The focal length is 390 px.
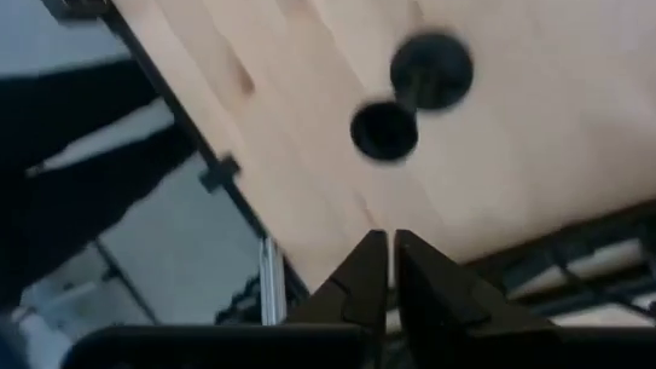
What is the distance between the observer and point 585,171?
306mm

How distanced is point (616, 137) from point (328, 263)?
0.985ft

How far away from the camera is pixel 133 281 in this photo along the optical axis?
6.797ft

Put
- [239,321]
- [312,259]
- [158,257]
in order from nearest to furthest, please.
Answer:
1. [312,259]
2. [239,321]
3. [158,257]

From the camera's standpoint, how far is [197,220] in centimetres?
172.8

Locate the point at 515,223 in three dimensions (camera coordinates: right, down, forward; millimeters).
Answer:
(170, 35, 344)

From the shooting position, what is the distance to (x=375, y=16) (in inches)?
12.68

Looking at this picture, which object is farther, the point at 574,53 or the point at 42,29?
the point at 42,29

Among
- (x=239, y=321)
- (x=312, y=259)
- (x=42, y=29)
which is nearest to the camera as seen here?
(x=312, y=259)

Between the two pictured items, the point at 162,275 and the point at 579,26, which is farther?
the point at 162,275

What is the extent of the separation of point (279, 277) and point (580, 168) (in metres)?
0.325

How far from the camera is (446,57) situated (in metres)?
0.306

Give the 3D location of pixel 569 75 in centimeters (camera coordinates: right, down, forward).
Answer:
(18.5, -8.3, 28.5)

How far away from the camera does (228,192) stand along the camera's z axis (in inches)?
17.89

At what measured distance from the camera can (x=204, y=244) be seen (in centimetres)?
177.0

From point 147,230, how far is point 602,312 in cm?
189.1

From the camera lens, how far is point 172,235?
5.992 ft

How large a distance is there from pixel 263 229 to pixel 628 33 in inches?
15.14

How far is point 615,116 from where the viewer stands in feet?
0.929

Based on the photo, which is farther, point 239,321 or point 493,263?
point 239,321

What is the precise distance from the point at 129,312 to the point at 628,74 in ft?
8.016

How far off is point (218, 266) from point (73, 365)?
1854 mm

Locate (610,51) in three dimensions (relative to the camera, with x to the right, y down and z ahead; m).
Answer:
(0.206, -0.097, 0.269)
